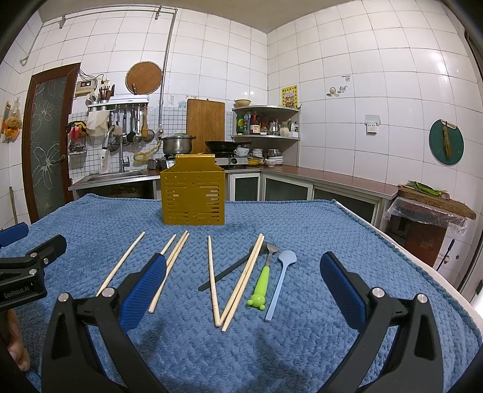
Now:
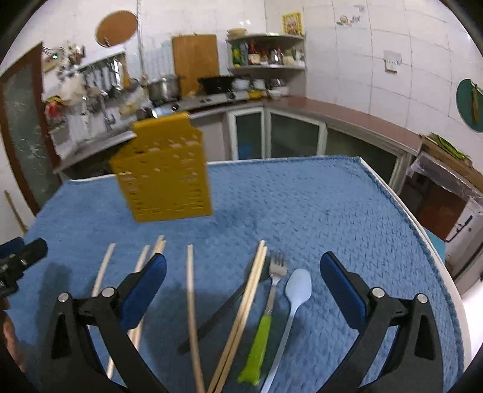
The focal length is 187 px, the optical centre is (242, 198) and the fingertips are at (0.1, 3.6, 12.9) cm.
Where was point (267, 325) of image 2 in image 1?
[267, 273]
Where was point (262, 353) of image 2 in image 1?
[265, 289]
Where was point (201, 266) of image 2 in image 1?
[217, 247]
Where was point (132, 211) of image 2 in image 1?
[160, 216]
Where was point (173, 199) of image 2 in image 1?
[198, 209]
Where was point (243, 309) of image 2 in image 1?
[248, 267]
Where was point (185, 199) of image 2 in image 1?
[207, 209]
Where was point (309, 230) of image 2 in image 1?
[293, 235]
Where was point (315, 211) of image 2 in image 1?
[298, 227]
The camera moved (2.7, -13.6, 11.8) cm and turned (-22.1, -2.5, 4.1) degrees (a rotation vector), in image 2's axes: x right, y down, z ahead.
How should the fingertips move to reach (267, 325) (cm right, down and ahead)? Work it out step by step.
Match in image 1: (267, 273)
Lens distortion: too large to triangulate
Depth ≈ 16.6 cm
Right of the camera ≈ 2.8 cm
Down from the camera ≈ 13.6 cm
Offset = (right, down, depth) − fingertips = (2.8, 13.6, 16.6) − (0.1, 3.6, 12.9) = (2.7, 10.0, 3.7) cm
Between the fingers? no
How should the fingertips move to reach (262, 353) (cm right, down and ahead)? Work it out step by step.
Match in image 1: (265, 289)
Lens distortion: too large to triangulate
Depth ≈ 14.1 cm
Right of the camera ≈ 2.1 cm
Down from the camera ≈ 15.9 cm
Offset = (right, down, depth) − fingertips = (2.1, 15.9, 14.1) − (0.1, 3.6, 12.9) = (2.0, 12.3, 1.2) cm
Between the fingers? no
